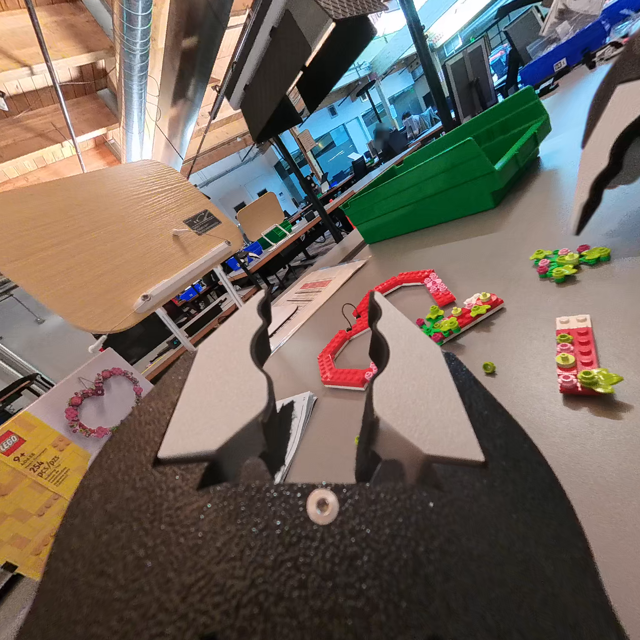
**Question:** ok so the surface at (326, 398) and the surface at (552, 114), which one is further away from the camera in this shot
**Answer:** the surface at (552, 114)

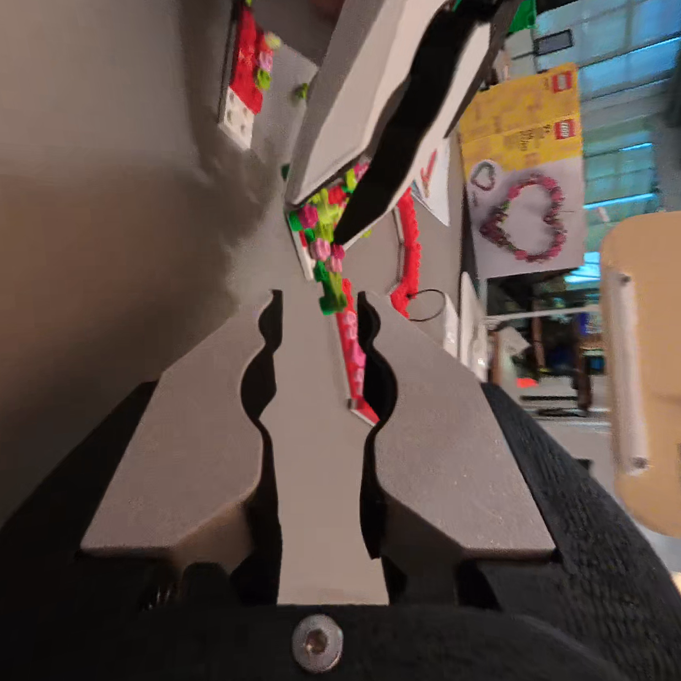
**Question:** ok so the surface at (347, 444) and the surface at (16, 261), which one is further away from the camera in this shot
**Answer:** the surface at (347, 444)

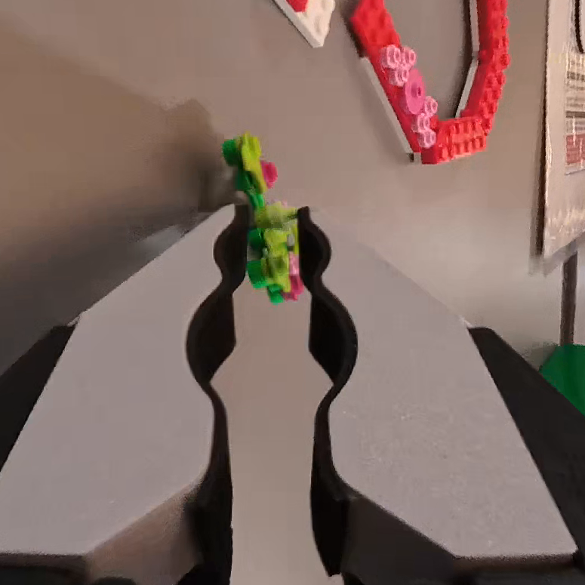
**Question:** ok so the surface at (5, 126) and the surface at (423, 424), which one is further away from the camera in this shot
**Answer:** the surface at (5, 126)

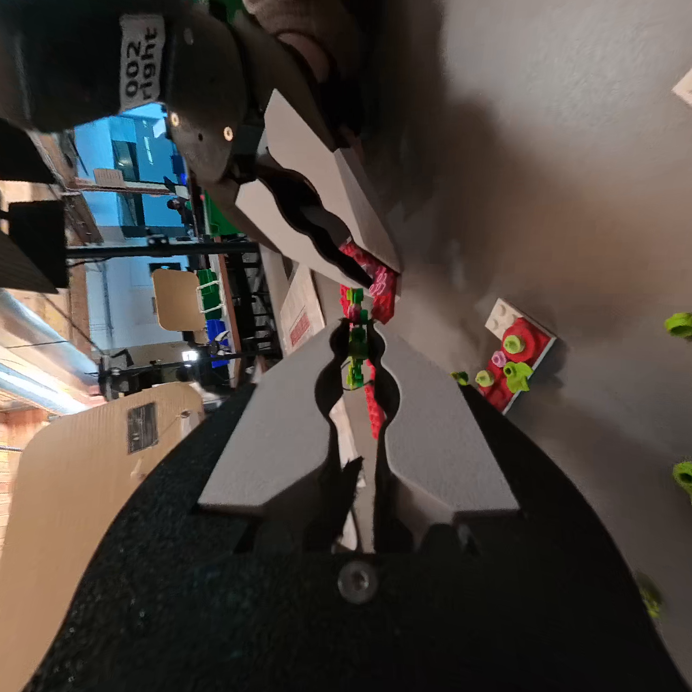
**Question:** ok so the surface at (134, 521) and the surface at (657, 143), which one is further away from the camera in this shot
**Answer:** the surface at (657, 143)

